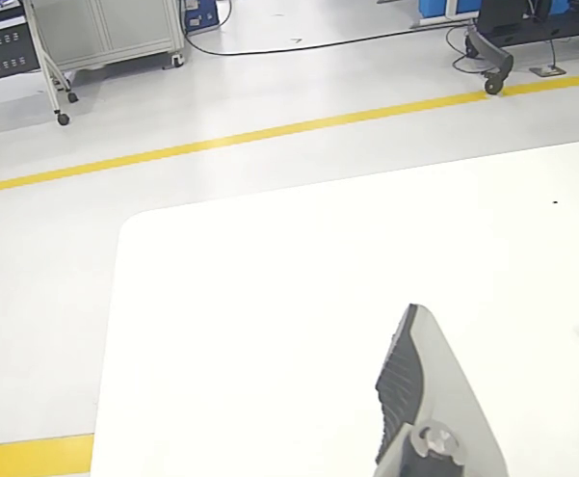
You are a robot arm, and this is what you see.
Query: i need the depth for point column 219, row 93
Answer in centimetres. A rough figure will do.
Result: 260 cm
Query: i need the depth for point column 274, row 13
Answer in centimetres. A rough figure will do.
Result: 370 cm
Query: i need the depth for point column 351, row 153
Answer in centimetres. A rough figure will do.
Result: 202 cm
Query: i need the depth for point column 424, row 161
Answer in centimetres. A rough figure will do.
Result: 191 cm
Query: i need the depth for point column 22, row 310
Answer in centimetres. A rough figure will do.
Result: 137 cm
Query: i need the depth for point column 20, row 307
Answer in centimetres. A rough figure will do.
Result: 139 cm
